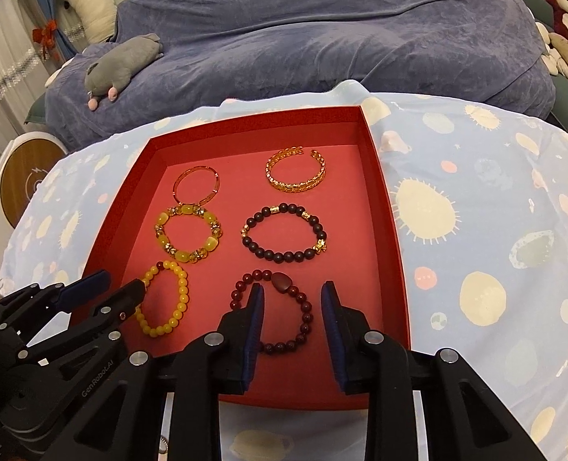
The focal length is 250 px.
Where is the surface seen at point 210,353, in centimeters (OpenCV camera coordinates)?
(-2.3, 3.9, 7.0)

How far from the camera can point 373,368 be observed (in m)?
0.06

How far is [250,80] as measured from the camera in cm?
67.1

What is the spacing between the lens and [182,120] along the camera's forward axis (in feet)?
1.17

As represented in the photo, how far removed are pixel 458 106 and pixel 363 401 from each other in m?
0.39

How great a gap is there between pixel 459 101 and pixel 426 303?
1.100 ft

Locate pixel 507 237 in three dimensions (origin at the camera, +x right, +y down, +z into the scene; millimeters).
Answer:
(205, 7, 164)

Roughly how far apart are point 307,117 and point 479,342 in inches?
9.77

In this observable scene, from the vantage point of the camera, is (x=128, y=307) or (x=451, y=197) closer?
(x=128, y=307)

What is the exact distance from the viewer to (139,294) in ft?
0.51

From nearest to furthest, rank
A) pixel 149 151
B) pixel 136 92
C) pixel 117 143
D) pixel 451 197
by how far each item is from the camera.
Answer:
pixel 451 197 < pixel 149 151 < pixel 117 143 < pixel 136 92

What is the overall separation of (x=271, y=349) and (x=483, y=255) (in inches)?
7.29

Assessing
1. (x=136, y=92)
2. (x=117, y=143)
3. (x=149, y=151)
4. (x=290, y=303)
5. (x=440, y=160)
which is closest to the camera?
(x=290, y=303)

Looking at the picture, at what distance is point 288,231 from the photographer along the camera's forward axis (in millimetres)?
209

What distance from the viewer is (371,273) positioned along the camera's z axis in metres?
0.17

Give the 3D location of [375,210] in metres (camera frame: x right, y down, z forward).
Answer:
(0.070, -0.015, 0.184)

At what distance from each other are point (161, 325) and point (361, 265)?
167 mm

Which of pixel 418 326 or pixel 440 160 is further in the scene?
pixel 440 160

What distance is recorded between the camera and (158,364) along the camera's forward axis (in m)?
0.07

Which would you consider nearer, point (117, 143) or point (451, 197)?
point (451, 197)

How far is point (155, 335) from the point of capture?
17.2cm

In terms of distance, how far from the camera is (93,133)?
805 mm

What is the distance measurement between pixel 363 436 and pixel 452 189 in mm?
223
